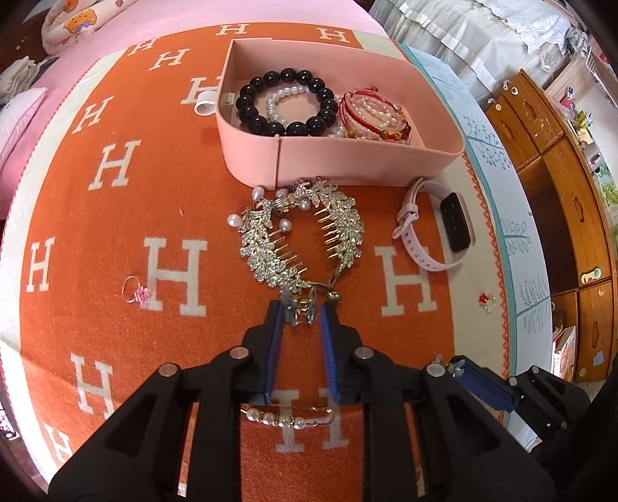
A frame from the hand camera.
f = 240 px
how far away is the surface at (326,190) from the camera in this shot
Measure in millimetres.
145
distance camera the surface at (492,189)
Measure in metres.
0.196
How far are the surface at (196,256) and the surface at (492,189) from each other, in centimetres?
28.7
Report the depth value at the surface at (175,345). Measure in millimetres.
114
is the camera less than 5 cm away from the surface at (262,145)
no
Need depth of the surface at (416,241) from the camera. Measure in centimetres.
13.8
